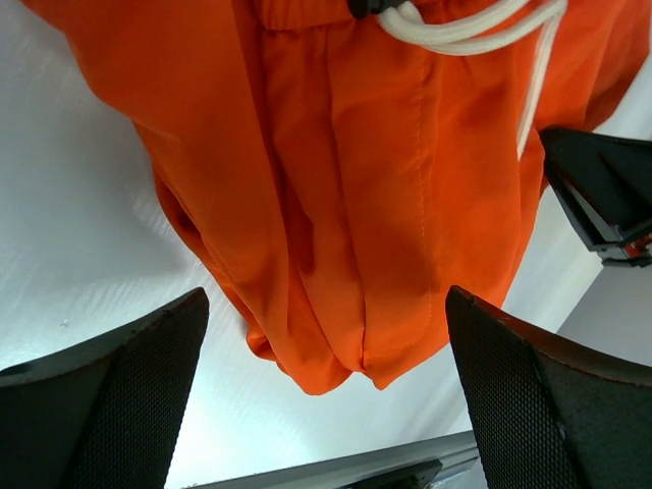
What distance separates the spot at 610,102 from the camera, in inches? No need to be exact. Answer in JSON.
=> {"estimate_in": 11}
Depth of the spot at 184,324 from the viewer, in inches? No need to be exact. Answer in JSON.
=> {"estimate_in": 5}
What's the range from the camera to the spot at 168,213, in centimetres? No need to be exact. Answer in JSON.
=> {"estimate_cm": 14}
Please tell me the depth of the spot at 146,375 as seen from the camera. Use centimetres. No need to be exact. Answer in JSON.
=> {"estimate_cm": 10}
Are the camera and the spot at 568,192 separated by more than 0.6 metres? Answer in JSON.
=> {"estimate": false}
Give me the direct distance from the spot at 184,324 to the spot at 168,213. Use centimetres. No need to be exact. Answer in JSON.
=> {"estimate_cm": 4}
